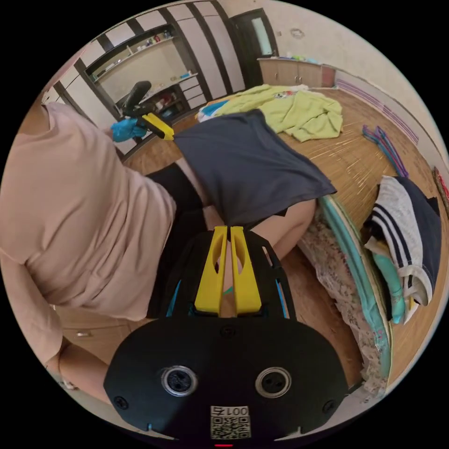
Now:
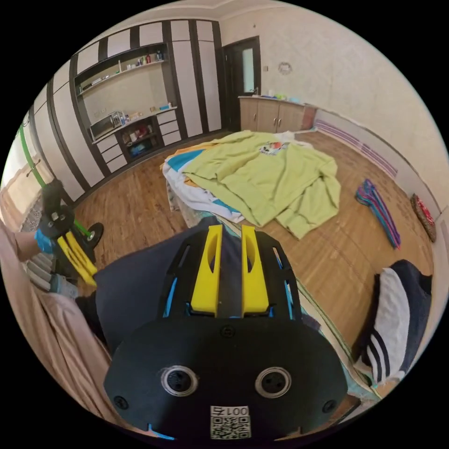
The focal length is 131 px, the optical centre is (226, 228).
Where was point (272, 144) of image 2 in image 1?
[285, 92]
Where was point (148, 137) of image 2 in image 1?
[174, 103]
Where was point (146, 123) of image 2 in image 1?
[169, 91]
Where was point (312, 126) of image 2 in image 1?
[334, 85]
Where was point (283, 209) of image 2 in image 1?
[290, 126]
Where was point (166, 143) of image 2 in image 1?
[192, 106]
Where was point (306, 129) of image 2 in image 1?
[327, 86]
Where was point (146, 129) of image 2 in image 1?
[170, 97]
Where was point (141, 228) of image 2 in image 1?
hidden
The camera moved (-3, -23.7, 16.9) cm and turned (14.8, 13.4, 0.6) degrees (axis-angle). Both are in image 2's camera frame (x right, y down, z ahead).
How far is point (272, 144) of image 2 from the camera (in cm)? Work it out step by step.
Match in image 1: (285, 92)
Lens distortion: too large to triangulate
Estimated depth: about 57.4 cm
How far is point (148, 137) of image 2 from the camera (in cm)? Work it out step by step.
Match in image 1: (174, 103)
Lens distortion: too large to triangulate
Estimated depth: about 198.3 cm
